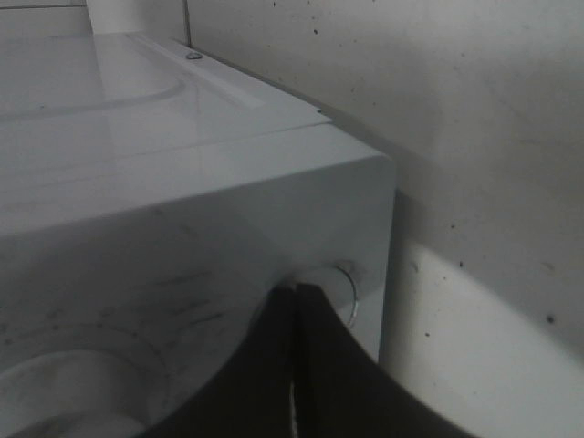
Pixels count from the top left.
Query: Who's closer to the camera, the point at (222, 114) or the round button located at (346, 276)? Tell me briefly.
Result: The round button located at (346, 276) is nearer the lens.
Query: between the point at (349, 378) and the point at (222, 349) which is further from camera
Tell me briefly.
Result: The point at (222, 349) is deeper.
Query: I'm wondering how far the round button located at (346, 276) is from the point at (198, 329). Tell me briefly.
Result: About 4.4 cm, straight-line.
Query: How much distance separates the camera from the point at (528, 56)? Tell me briefly.
Result: 10.4 cm or so.
Query: how far away is the point at (250, 324) from the camera in this shot
Tell me briefly.
Result: The depth is 11.9 cm.
Query: At what distance from the camera does the point at (198, 329) appear? Tell me briefly.
Result: Approximately 11.1 cm.
Query: What's the z-distance of the point at (328, 209) from the camera? Tell me briefly.
Result: Close to 11.8 cm.
